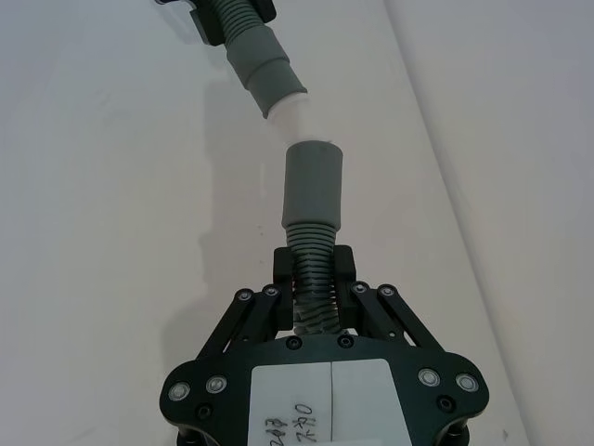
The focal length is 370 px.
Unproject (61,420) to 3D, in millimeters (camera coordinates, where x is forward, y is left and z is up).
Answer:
(178, 117, -97)

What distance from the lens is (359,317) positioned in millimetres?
147

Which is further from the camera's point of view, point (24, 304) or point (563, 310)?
point (563, 310)

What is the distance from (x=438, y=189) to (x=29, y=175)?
281mm

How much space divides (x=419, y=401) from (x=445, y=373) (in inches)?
0.56

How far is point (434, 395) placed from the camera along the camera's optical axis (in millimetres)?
102

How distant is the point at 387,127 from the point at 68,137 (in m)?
0.221

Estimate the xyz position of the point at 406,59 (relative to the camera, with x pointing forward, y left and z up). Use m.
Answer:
(0.321, -0.096, 0.145)

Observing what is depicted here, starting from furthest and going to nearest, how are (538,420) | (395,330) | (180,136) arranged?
(538,420) → (180,136) → (395,330)

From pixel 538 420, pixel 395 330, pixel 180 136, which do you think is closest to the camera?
pixel 395 330

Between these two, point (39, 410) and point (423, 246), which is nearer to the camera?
point (39, 410)

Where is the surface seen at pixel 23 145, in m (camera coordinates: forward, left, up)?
(0.190, 0.145, 0.041)

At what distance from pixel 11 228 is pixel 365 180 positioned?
0.218 meters

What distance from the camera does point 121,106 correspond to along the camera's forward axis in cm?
21.2

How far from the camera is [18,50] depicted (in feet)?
0.648

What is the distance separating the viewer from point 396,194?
28.3 centimetres

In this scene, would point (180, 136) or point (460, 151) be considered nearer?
point (180, 136)

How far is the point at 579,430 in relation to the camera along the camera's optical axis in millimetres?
322

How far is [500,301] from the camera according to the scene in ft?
1.020

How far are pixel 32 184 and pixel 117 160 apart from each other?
43mm

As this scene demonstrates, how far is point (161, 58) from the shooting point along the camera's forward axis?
0.226 m

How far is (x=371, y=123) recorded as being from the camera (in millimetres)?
286

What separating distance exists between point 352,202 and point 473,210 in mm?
124
